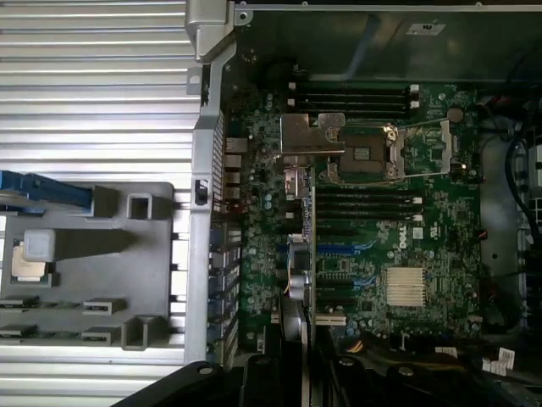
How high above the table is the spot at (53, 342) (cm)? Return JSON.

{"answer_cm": 1.5}

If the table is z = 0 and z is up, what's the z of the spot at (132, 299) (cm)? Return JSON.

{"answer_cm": 0.0}

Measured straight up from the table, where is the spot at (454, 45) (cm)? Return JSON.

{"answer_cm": 9.0}

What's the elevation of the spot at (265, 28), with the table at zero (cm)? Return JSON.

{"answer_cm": 13.0}

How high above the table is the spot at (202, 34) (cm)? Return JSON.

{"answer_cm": 16.2}

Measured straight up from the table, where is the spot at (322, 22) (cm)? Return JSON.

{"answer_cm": 13.5}

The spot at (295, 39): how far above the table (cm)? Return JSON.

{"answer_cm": 10.5}

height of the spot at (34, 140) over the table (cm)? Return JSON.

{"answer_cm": 0.0}

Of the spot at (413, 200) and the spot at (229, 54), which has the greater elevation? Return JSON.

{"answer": "spot at (229, 54)"}

